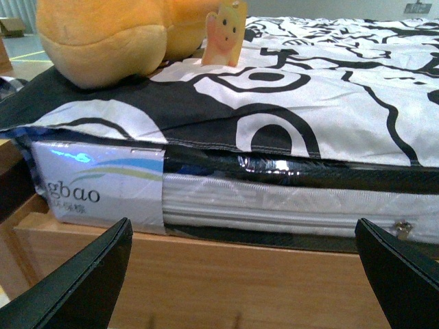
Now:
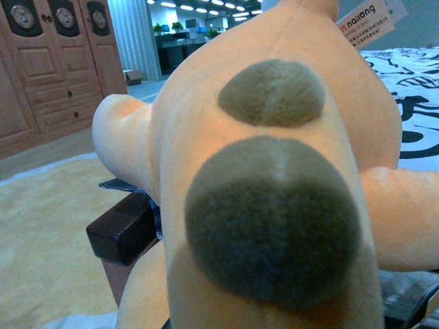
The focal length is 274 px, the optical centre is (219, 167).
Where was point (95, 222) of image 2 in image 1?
out of view
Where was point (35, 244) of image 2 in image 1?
out of view
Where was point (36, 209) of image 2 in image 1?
out of view
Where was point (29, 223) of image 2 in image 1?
out of view
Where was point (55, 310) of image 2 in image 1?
out of view
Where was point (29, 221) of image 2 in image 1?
out of view
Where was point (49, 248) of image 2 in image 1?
out of view
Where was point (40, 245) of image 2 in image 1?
out of view
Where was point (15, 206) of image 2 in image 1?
out of view
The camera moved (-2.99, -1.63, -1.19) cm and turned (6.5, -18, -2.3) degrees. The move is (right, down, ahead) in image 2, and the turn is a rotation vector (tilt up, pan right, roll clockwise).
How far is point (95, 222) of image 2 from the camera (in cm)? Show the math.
Same point in image 1: out of view, so can't triangulate
Estimated depth ≈ 28.6 cm
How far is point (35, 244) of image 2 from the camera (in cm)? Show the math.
Same point in image 1: out of view, so can't triangulate
Estimated depth ≈ 105.5 cm
